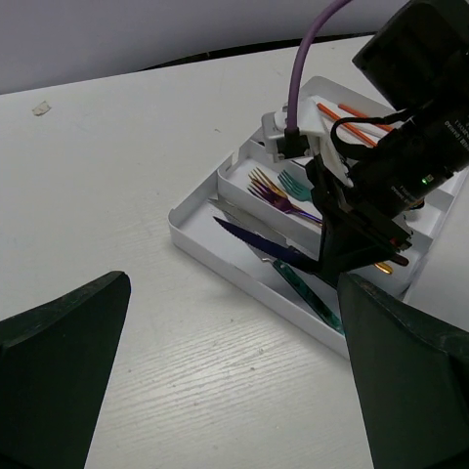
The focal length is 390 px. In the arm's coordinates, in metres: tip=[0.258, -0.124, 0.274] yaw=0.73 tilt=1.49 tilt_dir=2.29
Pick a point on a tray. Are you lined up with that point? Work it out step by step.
Tray: pixel (234, 276)
Spot straight below the gripper: (219, 410)
Error right in the picture: about 0.012 m
Error up in the picture: about 0.133 m
Picture right, in the arm's axes = (cos(yaw), sin(yaw)) = (cos(0.73), sin(0.73)) = (0.745, 0.667)
Picture up, in the arm's axes = (-sin(yaw), cos(yaw)) = (-0.667, 0.745)
Move = error right * picture right + error up * picture up = 0.012 * (0.745, 0.667) + 0.133 * (-0.667, 0.745) = (-0.080, 0.107) m
New position = tip + move = (0.258, -0.124) + (-0.080, 0.107) = (0.178, -0.017) m
Length of the move = sqrt((-0.080)^2 + 0.107^2) = 0.134 m
Lined up (within 0.02 m)? 0.134 >= 0.02, so no
